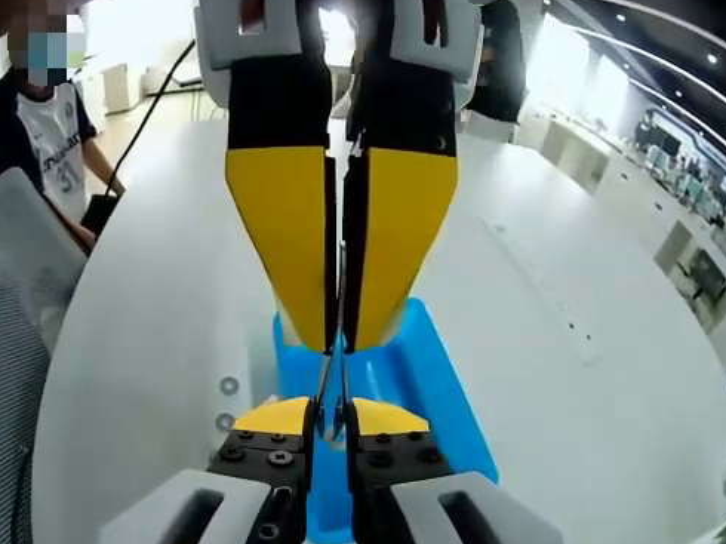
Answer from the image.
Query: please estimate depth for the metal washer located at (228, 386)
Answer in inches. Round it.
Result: about 9 in
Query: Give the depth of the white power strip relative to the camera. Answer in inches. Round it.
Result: about 12 in
